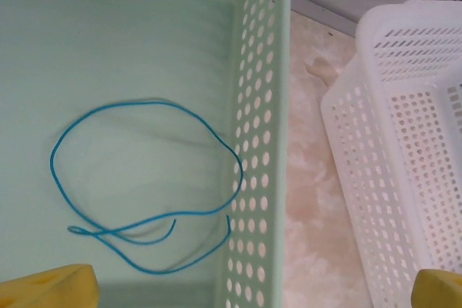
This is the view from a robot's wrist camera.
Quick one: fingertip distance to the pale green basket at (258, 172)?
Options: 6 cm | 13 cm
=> 13 cm
